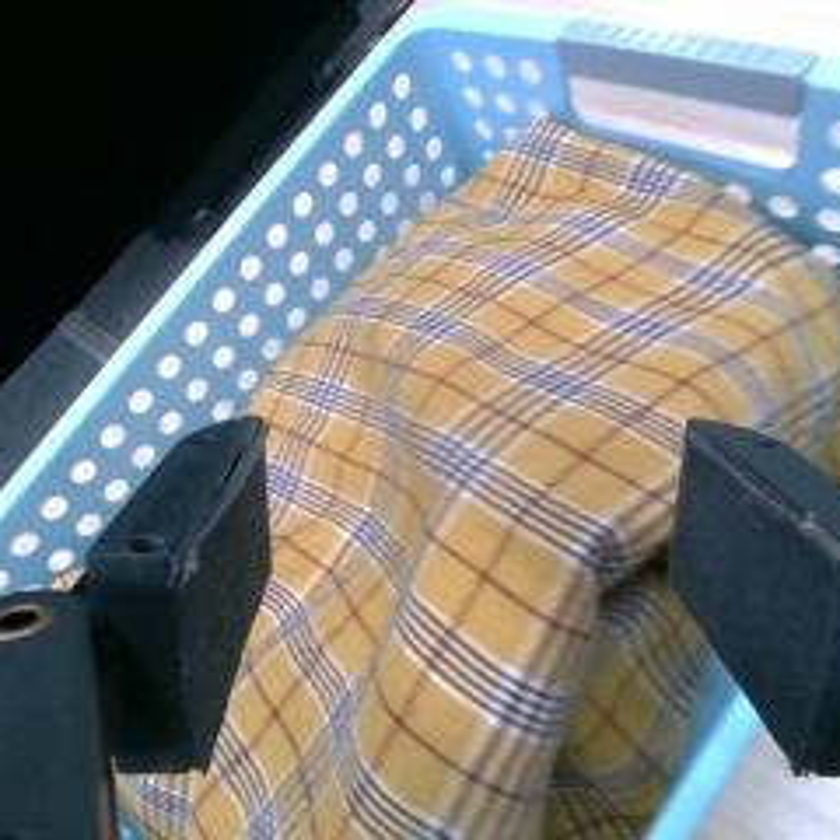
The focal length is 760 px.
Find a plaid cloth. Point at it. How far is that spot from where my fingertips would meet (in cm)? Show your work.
Where the fingertips would meet: pixel (460, 478), depth ~ 11.2 cm
Plaid cloth: pixel (589, 306), depth ~ 19.7 cm
Ahead = object depth - fingertip depth = 19.7 - 11.2 = 8.5 cm
Right of the fingertips ~ 4.0 cm
Down from the fingertips ~ -3.8 cm
Total distance = sqrt(ahead**2 + right**2 + down**2) = sqrt(8.5**2 + 4.0**2 + (-3.8)**2) = 10.1 cm
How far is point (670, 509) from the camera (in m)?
0.14
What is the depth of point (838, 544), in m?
0.07
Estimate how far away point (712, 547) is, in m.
0.09
